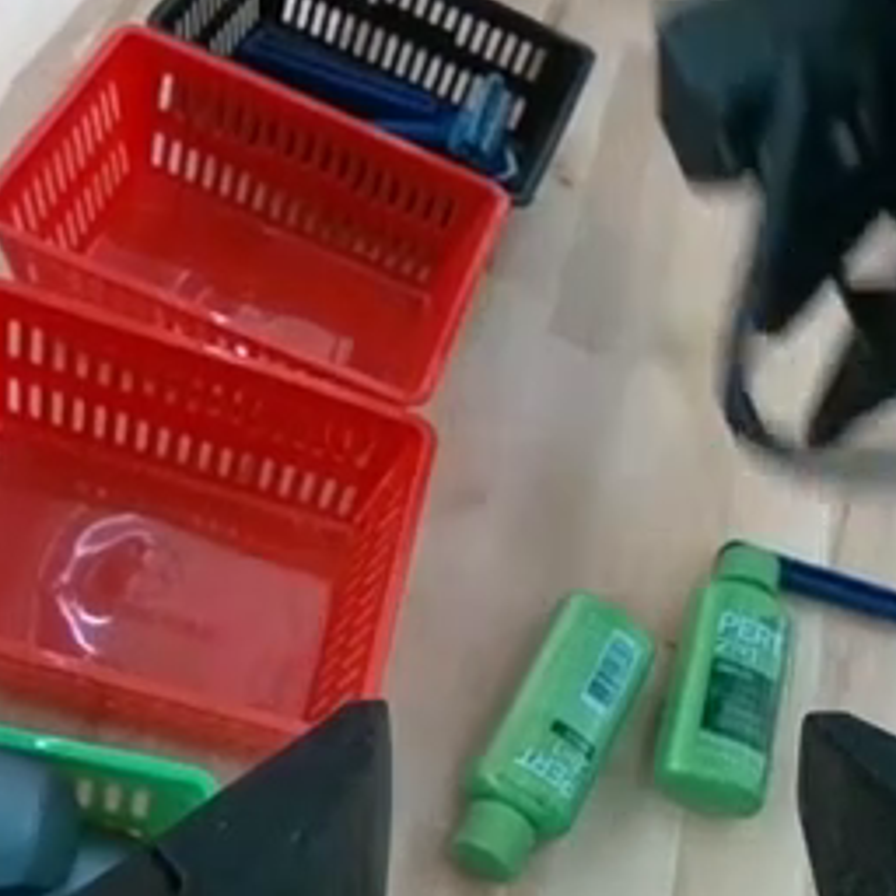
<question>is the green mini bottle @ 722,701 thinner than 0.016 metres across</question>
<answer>Nope</answer>
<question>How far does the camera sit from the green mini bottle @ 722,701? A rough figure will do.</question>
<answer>Depth: 38 centimetres.</answer>
